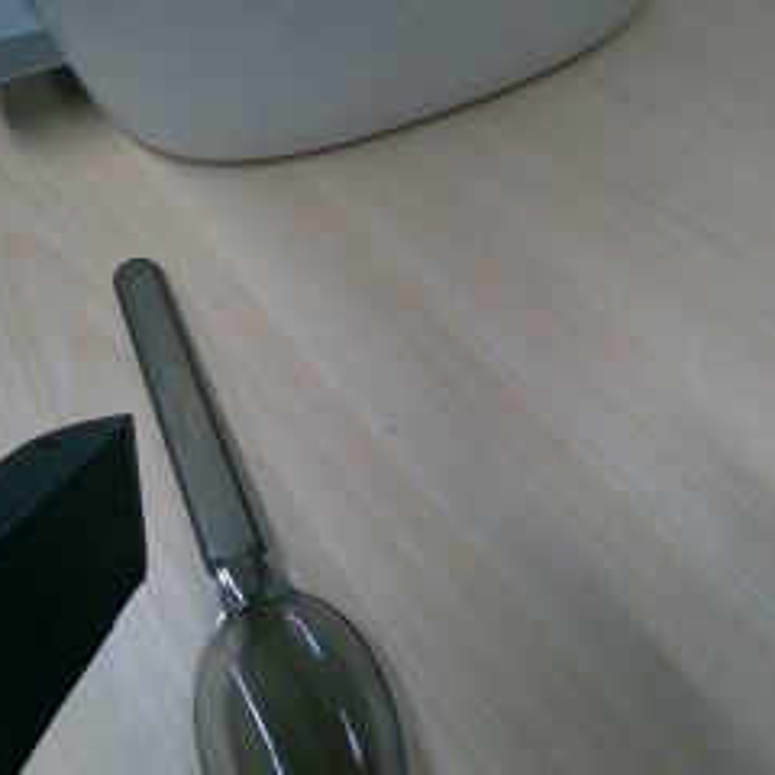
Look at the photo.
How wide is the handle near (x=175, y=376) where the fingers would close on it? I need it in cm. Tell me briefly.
A grasp on the handle near (x=175, y=376) requires a jaw opening of about 1.2 centimetres.

